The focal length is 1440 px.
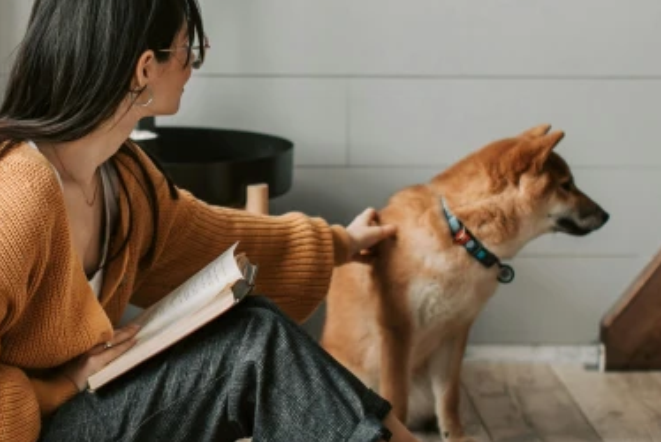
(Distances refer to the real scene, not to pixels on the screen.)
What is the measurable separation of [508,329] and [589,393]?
249mm

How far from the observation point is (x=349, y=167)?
2832mm

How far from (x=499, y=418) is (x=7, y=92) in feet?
3.89

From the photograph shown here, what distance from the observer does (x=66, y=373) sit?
1.76 m

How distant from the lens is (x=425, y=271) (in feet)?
7.32

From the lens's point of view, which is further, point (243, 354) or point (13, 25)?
point (13, 25)

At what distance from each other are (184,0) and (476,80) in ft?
3.69

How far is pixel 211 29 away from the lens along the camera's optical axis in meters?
2.75

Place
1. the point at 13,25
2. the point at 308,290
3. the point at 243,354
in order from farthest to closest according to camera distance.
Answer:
the point at 13,25
the point at 308,290
the point at 243,354

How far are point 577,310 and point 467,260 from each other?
2.44 ft

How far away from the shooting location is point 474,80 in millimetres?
2808

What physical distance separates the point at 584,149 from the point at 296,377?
51.7 inches

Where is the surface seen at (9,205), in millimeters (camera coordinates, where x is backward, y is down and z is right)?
(-1624, -17, -367)

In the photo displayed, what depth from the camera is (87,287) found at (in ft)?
5.69

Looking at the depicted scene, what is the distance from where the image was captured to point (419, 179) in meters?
2.85

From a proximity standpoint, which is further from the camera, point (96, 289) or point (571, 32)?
point (571, 32)

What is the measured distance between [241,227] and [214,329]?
1.12 feet

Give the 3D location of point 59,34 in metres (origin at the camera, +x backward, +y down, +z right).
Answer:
(-1.72, -0.23, -0.33)

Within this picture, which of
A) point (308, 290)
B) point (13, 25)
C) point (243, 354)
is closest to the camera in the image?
point (243, 354)

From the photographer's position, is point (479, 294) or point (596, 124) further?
point (596, 124)

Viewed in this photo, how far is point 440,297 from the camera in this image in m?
2.25

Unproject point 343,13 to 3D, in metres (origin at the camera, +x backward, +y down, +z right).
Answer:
(-2.77, -0.40, 0.03)

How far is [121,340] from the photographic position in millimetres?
1761
